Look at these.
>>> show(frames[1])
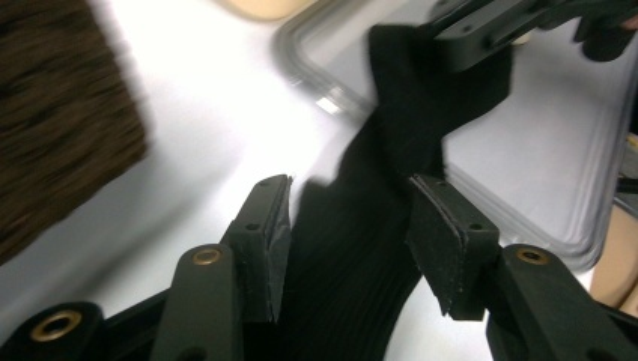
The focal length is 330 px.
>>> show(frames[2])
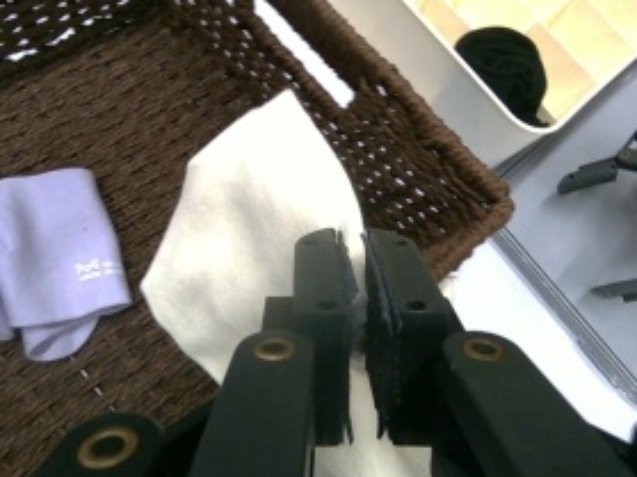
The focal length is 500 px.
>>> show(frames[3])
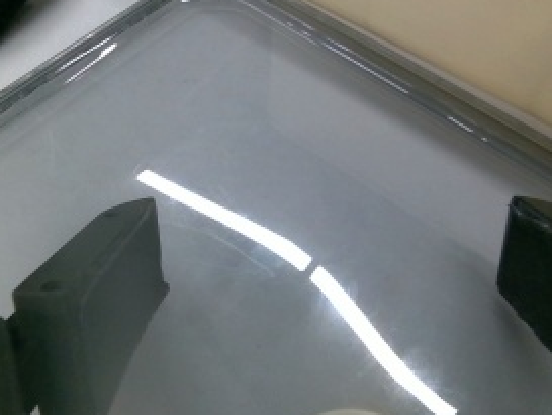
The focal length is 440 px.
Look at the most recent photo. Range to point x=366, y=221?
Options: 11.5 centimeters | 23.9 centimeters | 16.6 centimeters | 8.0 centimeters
11.5 centimeters
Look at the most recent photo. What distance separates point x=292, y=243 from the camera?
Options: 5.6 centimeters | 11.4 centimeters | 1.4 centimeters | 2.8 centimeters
11.4 centimeters
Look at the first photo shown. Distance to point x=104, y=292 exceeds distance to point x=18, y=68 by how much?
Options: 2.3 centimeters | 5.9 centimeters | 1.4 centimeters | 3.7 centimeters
3.7 centimeters
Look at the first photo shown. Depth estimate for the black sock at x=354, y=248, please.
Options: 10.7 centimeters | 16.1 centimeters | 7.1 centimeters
10.7 centimeters
